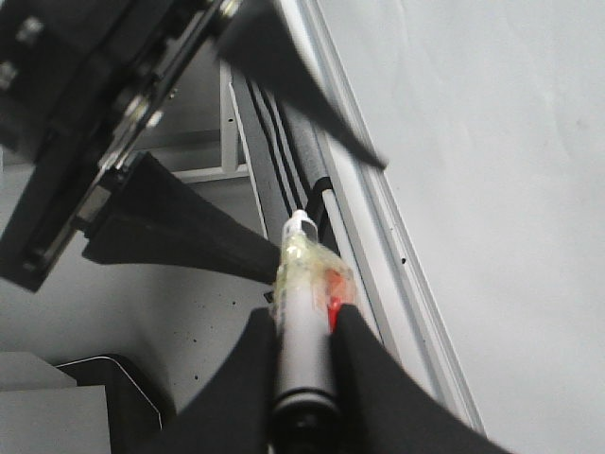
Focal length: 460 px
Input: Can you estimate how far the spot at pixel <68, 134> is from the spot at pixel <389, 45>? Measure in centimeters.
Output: roughly 17.9 cm
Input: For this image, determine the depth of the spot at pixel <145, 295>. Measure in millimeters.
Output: The depth is 1091 mm.
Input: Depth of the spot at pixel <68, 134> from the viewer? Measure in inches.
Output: Close to 4.7 in.
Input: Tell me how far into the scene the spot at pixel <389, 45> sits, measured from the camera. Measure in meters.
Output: Looks like 0.246 m.
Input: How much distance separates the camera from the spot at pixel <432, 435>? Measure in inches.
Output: I'd estimate 2.5 in.
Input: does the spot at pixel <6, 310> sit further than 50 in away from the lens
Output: no
